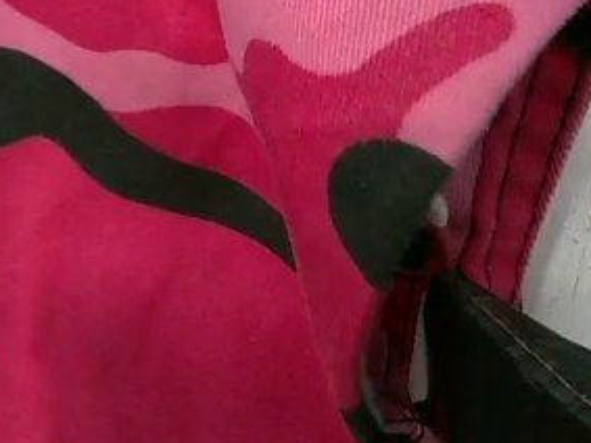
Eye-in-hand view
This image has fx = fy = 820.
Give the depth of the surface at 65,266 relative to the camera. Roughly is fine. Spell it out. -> Seven inches.
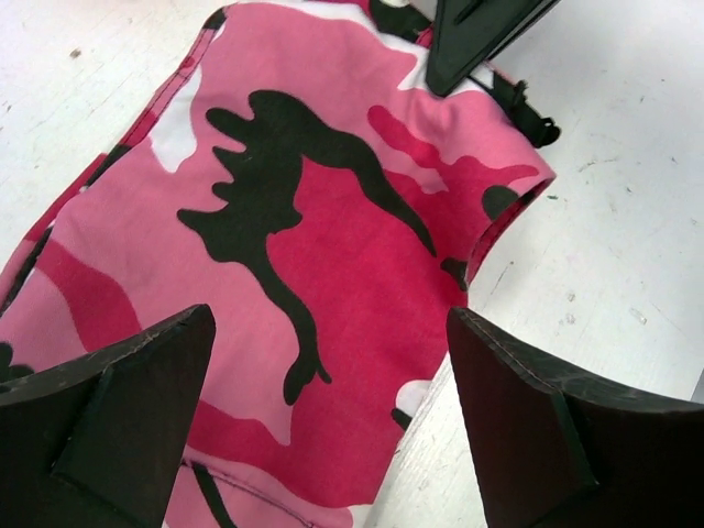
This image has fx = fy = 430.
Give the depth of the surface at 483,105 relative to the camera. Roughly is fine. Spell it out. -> Nine inches.
